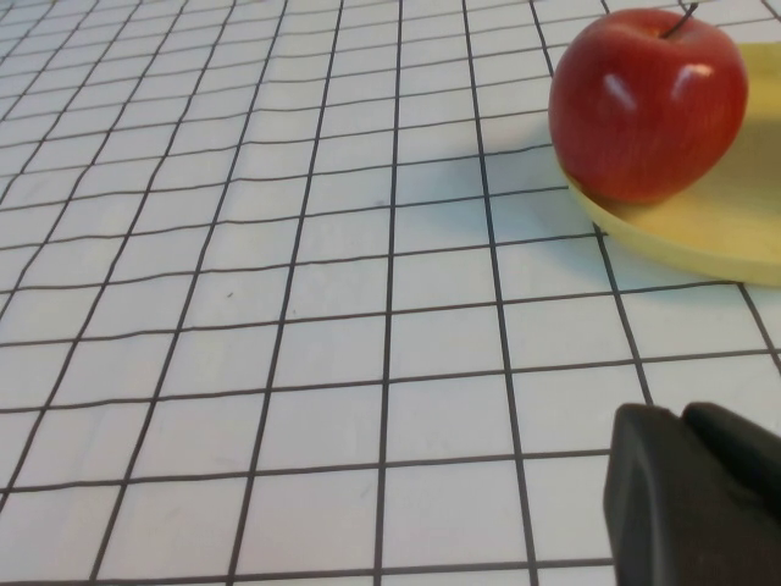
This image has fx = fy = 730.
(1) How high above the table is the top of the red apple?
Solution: 7.8 cm.
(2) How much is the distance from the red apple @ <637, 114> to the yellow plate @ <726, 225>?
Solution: 7.0 cm.
